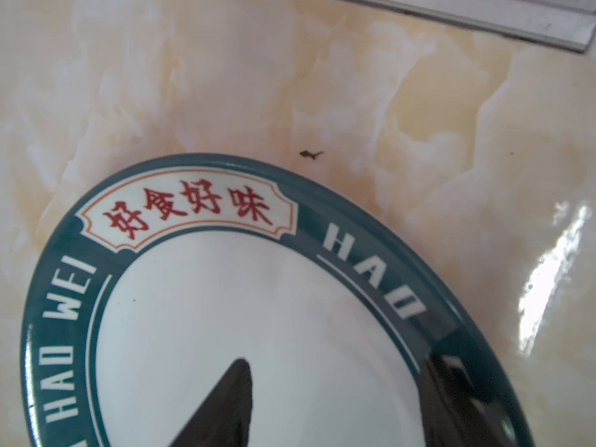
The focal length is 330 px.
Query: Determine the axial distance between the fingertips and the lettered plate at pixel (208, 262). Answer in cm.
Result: 4.3
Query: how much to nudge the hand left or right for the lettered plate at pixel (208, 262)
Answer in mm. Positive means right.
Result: -51
